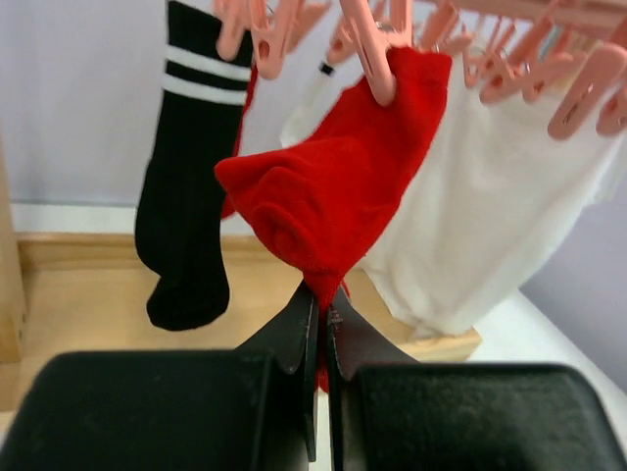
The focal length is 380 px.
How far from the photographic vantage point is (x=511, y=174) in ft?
1.41

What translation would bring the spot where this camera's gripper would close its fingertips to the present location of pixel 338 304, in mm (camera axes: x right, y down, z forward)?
(5, 1, -38)

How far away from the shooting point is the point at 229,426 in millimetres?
31

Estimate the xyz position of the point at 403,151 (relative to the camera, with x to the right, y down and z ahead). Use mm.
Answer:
(29, -29, 133)

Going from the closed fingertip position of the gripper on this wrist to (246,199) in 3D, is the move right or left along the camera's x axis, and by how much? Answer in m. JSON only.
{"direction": "left", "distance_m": 0.027}

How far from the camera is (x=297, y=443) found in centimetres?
6.3

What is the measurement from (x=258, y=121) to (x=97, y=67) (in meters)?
0.24

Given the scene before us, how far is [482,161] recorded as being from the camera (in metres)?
0.45

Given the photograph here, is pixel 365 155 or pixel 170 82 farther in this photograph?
pixel 170 82

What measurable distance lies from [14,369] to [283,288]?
315 millimetres

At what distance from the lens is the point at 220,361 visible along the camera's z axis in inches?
1.34

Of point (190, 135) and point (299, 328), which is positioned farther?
point (190, 135)

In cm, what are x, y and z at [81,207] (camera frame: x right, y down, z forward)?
(-35.7, -4.3, 57.1)

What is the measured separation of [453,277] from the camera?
50.0 centimetres

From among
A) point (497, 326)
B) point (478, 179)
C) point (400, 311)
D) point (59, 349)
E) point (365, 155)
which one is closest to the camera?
point (365, 155)

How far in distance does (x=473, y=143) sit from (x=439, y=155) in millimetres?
44

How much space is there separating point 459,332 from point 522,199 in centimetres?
19.3

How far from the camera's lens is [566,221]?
395 mm

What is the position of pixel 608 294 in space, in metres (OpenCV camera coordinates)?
(0.518, 0.105, 0.675)

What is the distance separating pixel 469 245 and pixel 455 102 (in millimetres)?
174

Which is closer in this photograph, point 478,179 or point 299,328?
point 299,328

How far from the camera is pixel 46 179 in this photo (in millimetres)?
552

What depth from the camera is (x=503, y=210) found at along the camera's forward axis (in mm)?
438

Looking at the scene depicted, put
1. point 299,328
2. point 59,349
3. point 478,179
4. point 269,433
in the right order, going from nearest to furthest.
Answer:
point 269,433 → point 299,328 → point 59,349 → point 478,179

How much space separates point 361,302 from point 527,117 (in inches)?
13.08

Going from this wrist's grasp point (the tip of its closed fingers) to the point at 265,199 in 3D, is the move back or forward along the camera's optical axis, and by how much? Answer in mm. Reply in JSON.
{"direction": "back", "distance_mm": 22}

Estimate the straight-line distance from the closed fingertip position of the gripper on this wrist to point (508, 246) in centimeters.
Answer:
35.5
